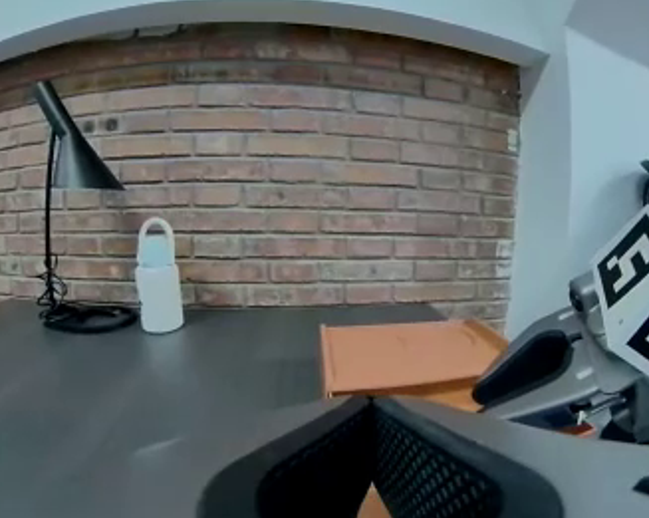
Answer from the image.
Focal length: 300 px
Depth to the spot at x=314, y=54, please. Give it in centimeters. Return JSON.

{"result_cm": 65.5}

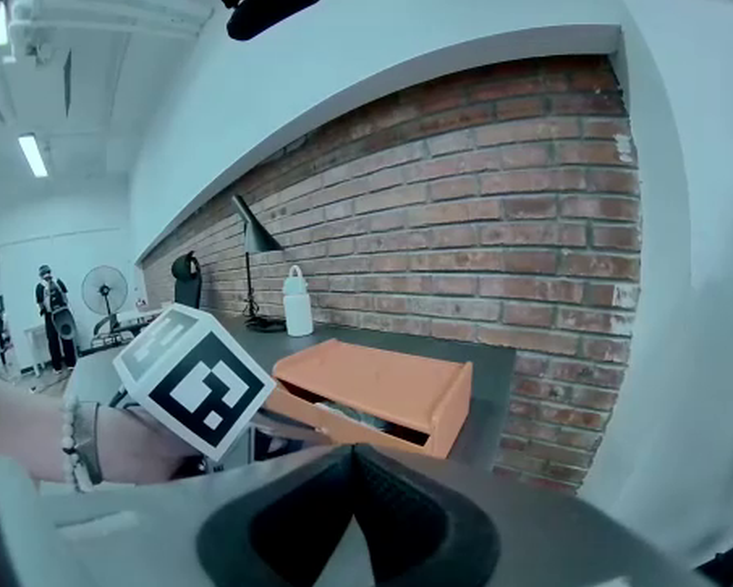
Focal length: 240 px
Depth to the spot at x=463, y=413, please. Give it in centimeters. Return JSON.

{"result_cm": 29.5}

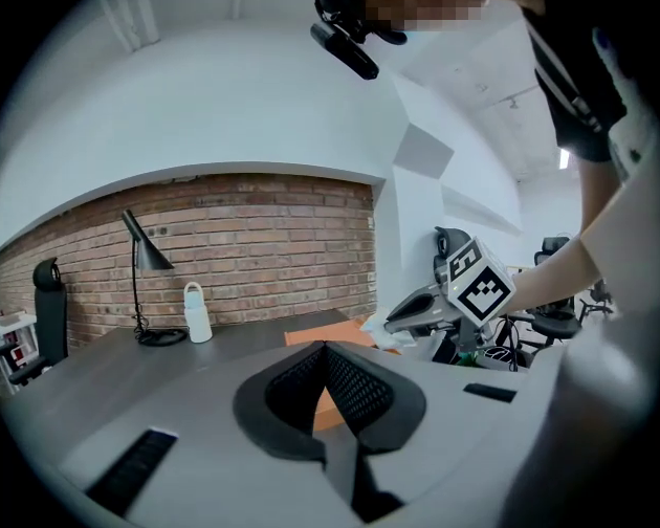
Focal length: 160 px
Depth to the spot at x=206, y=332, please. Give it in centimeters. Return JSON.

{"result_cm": 49.4}

